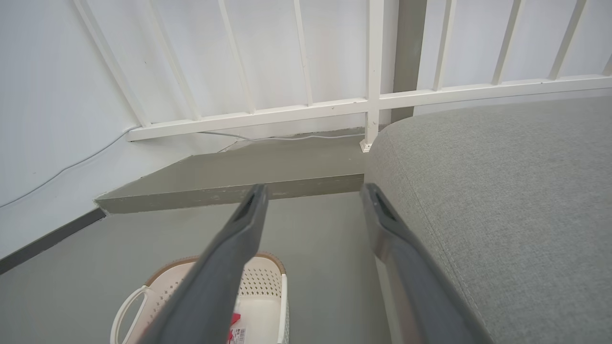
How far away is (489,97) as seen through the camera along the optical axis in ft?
2.39

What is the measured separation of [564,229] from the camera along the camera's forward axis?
19.8 centimetres

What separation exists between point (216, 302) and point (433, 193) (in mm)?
284

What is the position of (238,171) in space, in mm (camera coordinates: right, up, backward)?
(-248, -5, -848)

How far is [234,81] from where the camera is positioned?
3.126ft

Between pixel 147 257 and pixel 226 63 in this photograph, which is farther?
pixel 226 63

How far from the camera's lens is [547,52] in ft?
2.28

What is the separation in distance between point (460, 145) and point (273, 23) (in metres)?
0.79

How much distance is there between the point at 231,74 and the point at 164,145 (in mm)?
386

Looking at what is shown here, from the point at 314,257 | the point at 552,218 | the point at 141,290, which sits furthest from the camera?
the point at 314,257

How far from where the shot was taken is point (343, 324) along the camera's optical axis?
18.24 inches

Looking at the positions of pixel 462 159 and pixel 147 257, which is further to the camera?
pixel 147 257

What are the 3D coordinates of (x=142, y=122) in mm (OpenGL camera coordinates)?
(-576, 167, -807)

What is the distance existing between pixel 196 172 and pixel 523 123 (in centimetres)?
92.4

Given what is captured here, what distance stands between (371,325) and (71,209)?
1.02m

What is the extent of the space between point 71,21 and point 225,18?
45.3 centimetres

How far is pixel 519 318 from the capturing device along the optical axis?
0.546 ft

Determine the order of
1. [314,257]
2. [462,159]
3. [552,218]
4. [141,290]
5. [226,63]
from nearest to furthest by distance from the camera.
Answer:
[552,218], [462,159], [141,290], [314,257], [226,63]

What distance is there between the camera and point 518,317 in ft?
0.55

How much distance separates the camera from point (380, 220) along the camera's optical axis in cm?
8.4

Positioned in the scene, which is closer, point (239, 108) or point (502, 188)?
point (502, 188)

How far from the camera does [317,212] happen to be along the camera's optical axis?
0.72 metres

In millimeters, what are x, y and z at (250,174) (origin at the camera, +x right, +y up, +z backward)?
(-197, -15, -821)
